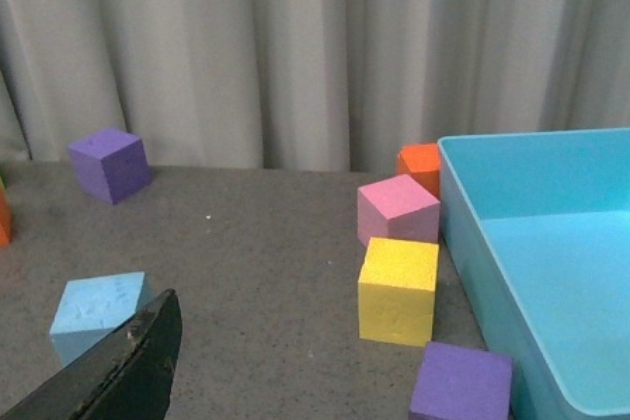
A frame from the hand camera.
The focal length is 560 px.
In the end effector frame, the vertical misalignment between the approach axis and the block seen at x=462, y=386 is 21 cm down.
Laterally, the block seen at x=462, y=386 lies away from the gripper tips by 6 cm right.
